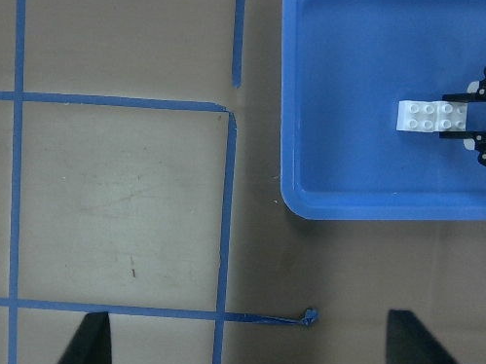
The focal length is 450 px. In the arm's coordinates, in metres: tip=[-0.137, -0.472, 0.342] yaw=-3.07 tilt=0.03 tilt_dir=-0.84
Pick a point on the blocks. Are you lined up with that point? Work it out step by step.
Blocks: at (430, 116)
Going straight down, the gripper lands at: (233, 179)
Error right in the image ≈ 0.208 m
Error up in the image ≈ 0.069 m
Image right, in the arm's axes = (cos(yaw), sin(yaw)) = (cos(-3.07), sin(-3.07)) = (-0.997, -0.072)
Image up, in the arm's axes = (-sin(yaw), cos(yaw)) = (0.072, -0.997)
Move = error right × image right + error up × image up = 0.208 × (-0.997, -0.072) + 0.069 × (0.072, -0.997) = (-0.202, -0.084) m
Target = tip + move = (-0.137, -0.472) + (-0.202, -0.084) = (-0.339, -0.556) m
Distance to move = √((-0.202)² + (-0.084)²) = 0.219 m
Lined up (within 0.02 m)? 0.219 ≥ 0.02, so no
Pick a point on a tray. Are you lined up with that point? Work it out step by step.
Tray: at (390, 207)
Going straight down, the gripper lands at: (233, 179)
Error right in the image ≈ 0.165 m
Error up in the image ≈ -0.027 m
Image right, in the arm's axes = (cos(yaw), sin(yaw)) = (cos(-3.07), sin(-3.07)) = (-0.997, -0.072)
Image up, in the arm's axes = (-sin(yaw), cos(yaw)) = (0.072, -0.997)
Move = error right × image right + error up × image up = 0.165 × (-0.997, -0.072) + (-0.027) × (0.072, -0.997) = (-0.166, 0.015) m
Target = tip + move = (-0.137, -0.472) + (-0.166, 0.015) = (-0.303, -0.457) m
Distance to move = √((-0.166)² + 0.015²) = 0.167 m
Lined up (within 0.02 m)? 0.167 ≥ 0.02, so no
